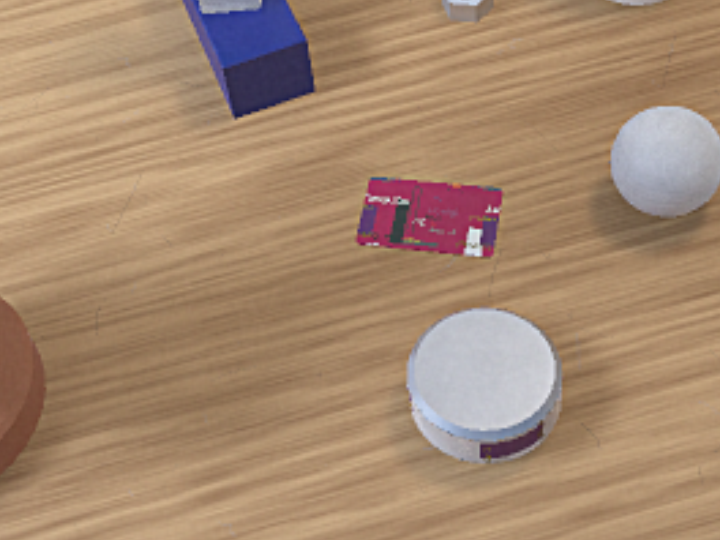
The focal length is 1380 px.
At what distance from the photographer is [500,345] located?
2.539 ft

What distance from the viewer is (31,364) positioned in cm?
79.6

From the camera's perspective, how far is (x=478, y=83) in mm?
934

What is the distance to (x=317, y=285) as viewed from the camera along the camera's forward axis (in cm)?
85.0

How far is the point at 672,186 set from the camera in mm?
811
